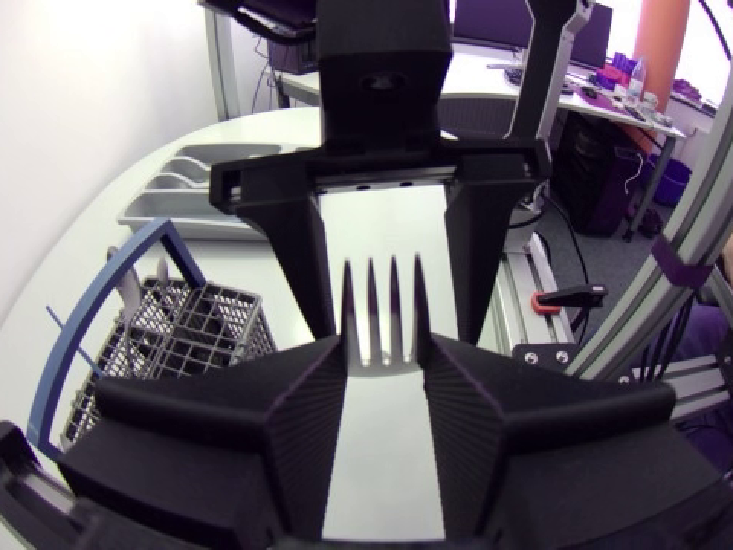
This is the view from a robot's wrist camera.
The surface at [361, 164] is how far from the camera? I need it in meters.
0.142 meters from the camera.
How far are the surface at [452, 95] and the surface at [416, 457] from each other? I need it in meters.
That's roughly 1.183 meters.
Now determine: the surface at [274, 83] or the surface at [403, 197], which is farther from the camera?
Looks like the surface at [274, 83].
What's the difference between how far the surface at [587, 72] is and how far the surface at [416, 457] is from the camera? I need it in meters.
The gap is 1.381 meters.
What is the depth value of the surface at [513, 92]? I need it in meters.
The camera is 1.175 meters from the surface at [513, 92].
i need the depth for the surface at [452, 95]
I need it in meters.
It's 1.110 meters away.
